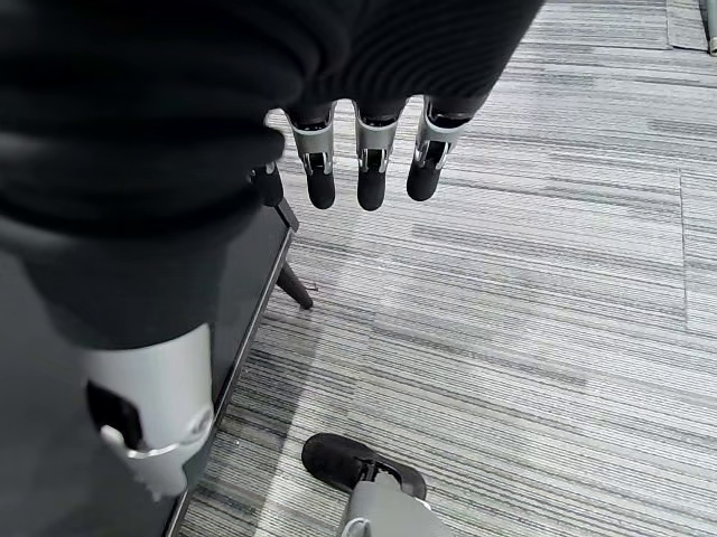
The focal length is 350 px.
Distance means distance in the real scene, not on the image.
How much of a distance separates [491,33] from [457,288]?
0.571 meters

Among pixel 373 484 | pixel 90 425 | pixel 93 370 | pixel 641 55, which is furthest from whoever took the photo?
pixel 641 55

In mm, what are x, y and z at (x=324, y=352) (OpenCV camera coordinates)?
(-31, 116, 612)

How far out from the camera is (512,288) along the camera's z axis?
0.596 meters

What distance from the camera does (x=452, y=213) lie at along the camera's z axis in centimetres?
66.9

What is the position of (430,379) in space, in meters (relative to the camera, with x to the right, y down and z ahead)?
(0.141, 0.150, 0.565)

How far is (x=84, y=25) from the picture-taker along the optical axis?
0.037m

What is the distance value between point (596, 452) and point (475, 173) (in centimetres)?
50.2

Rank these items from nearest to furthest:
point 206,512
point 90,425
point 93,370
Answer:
1. point 93,370
2. point 90,425
3. point 206,512

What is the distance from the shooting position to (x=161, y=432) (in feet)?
0.274

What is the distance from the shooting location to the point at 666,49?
27.90 inches

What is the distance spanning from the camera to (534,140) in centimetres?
69.4

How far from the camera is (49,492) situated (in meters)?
0.195

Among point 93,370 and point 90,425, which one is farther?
point 90,425

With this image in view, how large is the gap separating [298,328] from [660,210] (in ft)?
2.135

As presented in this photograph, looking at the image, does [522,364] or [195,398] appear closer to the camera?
[195,398]

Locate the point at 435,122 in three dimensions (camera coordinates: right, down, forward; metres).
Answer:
(0.032, -0.056, 0.121)

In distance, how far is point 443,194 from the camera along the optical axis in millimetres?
687

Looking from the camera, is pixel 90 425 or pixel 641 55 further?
pixel 641 55

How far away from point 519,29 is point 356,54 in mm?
36

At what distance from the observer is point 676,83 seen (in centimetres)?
68.0

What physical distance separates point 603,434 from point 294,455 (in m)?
0.453

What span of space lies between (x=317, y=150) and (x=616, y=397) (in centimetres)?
58.5
